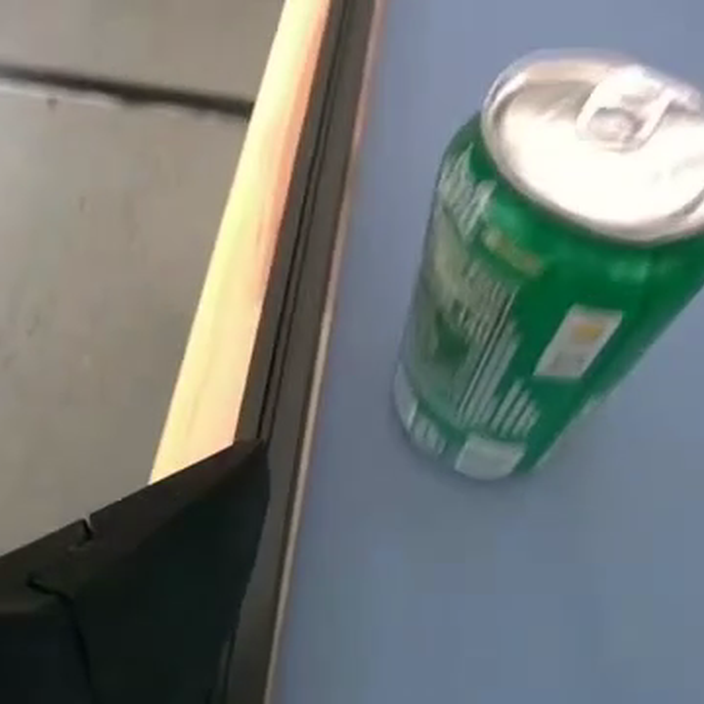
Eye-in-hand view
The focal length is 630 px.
the green Sprite can seen at (593, 182) side relative to gripper (left/right): Right
remaining stroke from the jaw tips to the green Sprite can seen at (593, 182): 4.3 centimeters
the green Sprite can seen at (593, 182) height off gripper centerline, wrist view: Up by 4.4 centimeters
